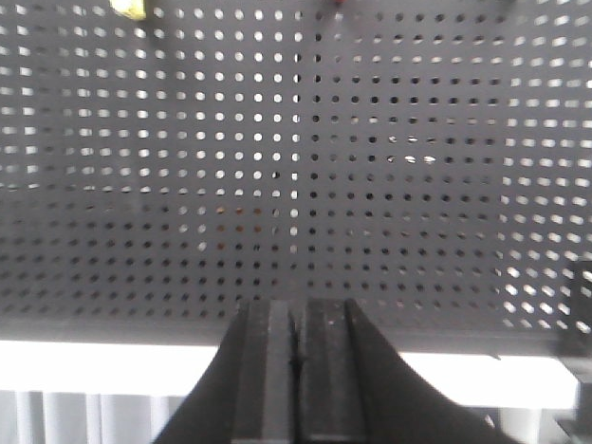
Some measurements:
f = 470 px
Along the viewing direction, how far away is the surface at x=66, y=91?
15.1 in.
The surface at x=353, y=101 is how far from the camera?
15.1 in.
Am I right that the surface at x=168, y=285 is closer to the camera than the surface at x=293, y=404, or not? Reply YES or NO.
NO.
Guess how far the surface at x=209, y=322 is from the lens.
16.8 in.
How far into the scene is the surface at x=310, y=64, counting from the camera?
14.8 in.
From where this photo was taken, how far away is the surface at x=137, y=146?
15.4 in.
